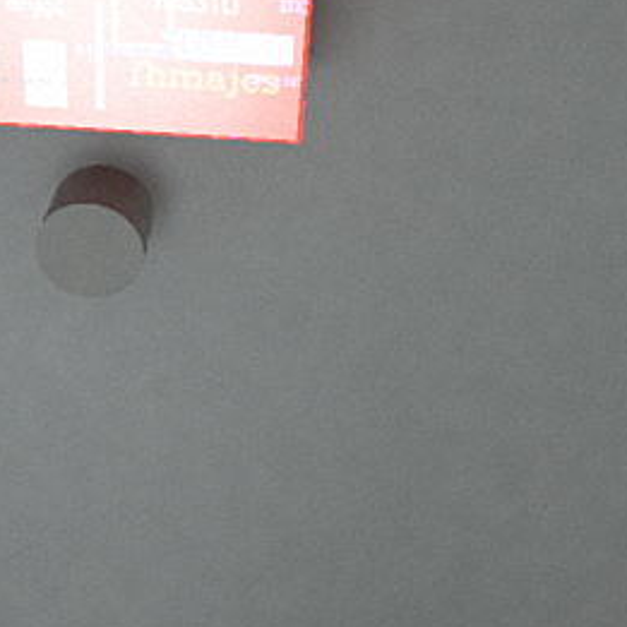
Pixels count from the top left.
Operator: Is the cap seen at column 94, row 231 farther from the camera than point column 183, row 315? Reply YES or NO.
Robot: NO
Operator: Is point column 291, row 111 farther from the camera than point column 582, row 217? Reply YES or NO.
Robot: NO
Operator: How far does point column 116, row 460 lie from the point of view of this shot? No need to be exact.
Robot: approx. 29 centimeters
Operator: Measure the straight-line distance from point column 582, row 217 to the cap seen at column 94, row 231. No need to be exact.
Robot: approx. 11 centimeters
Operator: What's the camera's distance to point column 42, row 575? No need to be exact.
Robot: approx. 31 centimeters
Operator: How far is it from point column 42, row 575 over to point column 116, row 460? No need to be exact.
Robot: approx. 5 centimeters
